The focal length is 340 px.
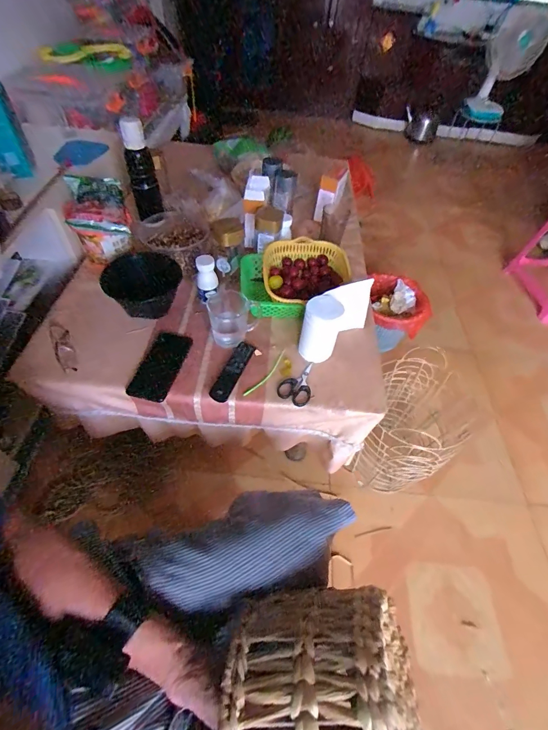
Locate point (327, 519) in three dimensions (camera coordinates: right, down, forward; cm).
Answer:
(7.9, 22.6, 50.2)

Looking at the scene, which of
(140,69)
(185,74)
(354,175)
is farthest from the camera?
(354,175)

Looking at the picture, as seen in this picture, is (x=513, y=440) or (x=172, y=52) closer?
(x=513, y=440)

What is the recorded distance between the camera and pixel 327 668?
1.146 ft

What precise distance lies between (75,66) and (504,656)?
217.6 centimetres

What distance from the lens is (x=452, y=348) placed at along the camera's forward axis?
52.15 inches

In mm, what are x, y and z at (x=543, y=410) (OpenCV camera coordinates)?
(954, 160, 1213)

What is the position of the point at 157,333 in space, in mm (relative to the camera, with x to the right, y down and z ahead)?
(-251, -69, 741)

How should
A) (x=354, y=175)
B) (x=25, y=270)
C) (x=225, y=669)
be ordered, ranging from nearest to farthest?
(x=225, y=669)
(x=25, y=270)
(x=354, y=175)

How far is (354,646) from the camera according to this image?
35.9cm

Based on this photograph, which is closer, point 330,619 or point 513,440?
point 330,619

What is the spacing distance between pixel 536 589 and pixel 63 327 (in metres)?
1.234

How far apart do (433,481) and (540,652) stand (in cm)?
42.4

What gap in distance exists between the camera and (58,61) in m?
1.245

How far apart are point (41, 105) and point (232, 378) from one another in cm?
122.2

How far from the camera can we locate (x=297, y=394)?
0.675m

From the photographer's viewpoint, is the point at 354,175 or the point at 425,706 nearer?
the point at 425,706

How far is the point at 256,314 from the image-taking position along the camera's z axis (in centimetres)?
76.5

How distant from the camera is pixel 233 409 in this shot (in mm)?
671

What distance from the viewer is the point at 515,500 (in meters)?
0.978

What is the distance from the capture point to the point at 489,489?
1.024m

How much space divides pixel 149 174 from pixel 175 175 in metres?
0.516

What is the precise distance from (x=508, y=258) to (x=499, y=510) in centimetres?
129.6
